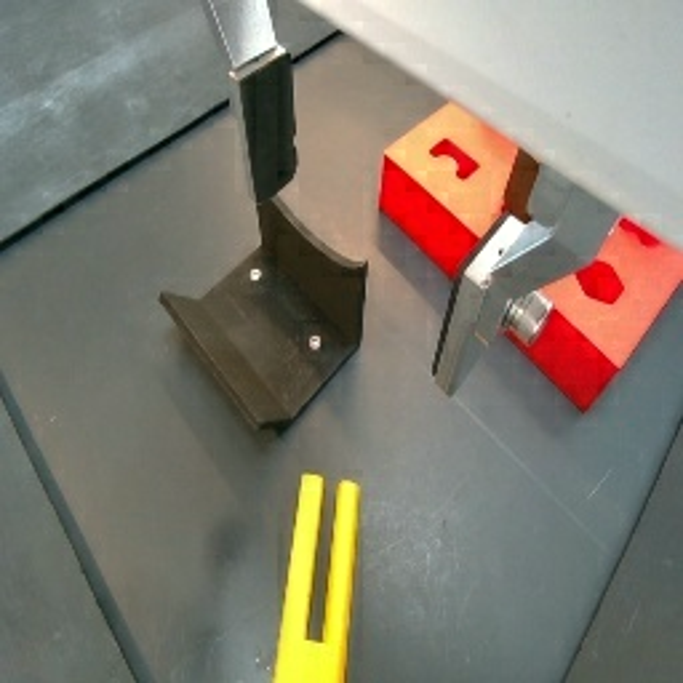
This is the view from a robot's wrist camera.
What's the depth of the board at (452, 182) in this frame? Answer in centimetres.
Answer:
35.8
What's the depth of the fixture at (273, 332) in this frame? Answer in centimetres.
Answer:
34.1
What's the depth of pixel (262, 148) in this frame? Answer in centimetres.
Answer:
15.1
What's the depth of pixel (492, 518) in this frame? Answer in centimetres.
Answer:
28.4
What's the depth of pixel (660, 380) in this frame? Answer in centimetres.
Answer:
33.2
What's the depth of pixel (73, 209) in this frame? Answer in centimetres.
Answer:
41.3
